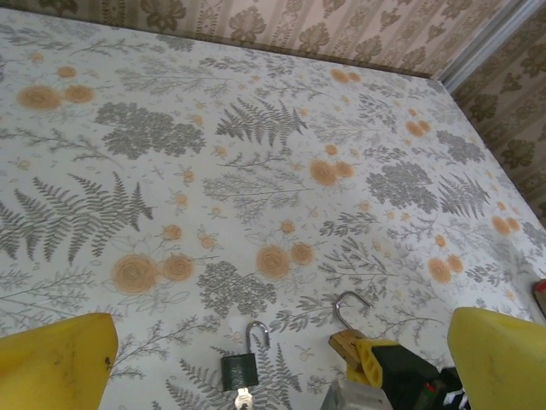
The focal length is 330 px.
[INFO] the surface at (348,288) rearward offset from the surface at (16,244) (inches): 4.3
[INFO] farther one between the surface at (370,196) and the key at pixel (239,370): surface at (370,196)
[INFO] the surface at (167,211) depth value (inches): 14.4
[INFO] the surface at (293,290) range from camera (inches): 14.8
[INFO] sensor-to-surface at (245,342) distance (inches): 12.8
[INFO] spatial distance the surface at (100,245) to the key at pixel (239,370) (inches): 7.0
[INFO] the surface at (100,245) depth (inches): 12.6
